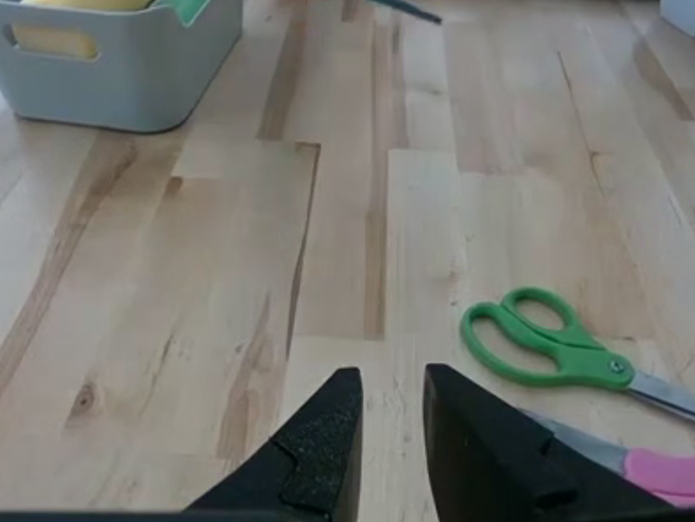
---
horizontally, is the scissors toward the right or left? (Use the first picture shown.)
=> right
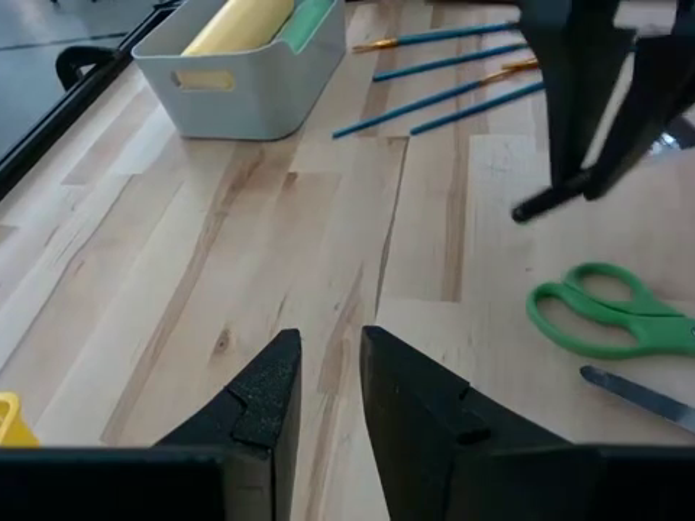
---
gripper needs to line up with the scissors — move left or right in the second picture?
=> right
